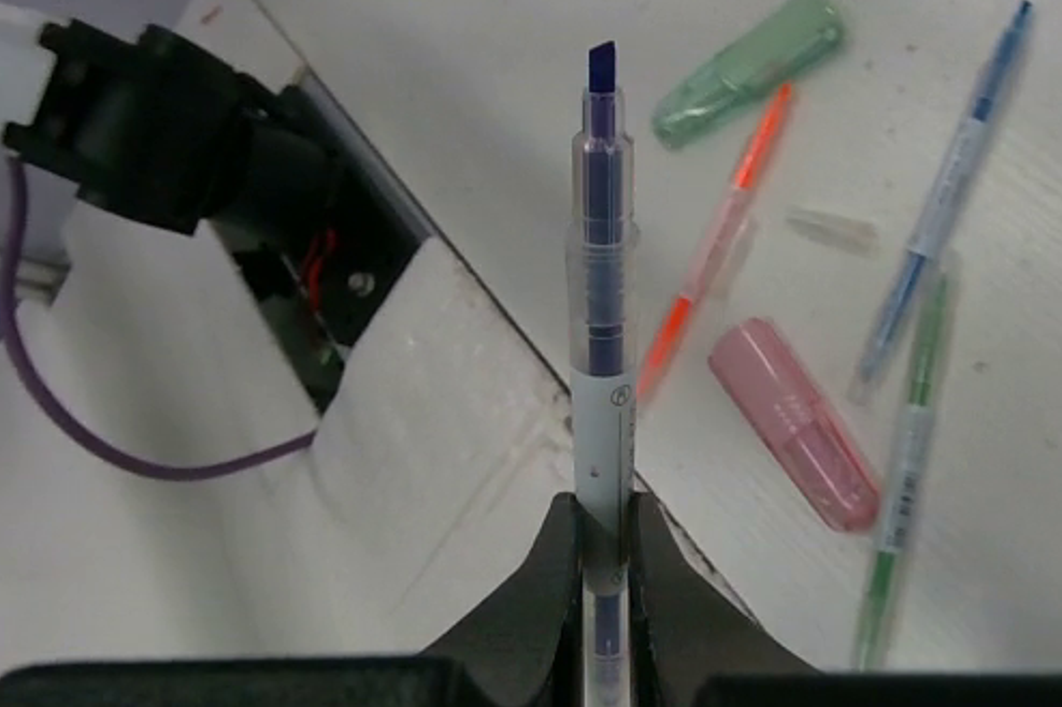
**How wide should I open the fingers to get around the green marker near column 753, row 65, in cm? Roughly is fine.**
3 cm

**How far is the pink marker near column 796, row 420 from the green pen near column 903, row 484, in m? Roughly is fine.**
0.04 m

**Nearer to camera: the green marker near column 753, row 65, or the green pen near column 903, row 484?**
The green pen

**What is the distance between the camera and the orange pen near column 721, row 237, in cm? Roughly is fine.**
33 cm

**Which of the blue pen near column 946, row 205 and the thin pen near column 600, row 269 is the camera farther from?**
The blue pen

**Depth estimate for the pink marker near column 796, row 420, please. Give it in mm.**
292 mm

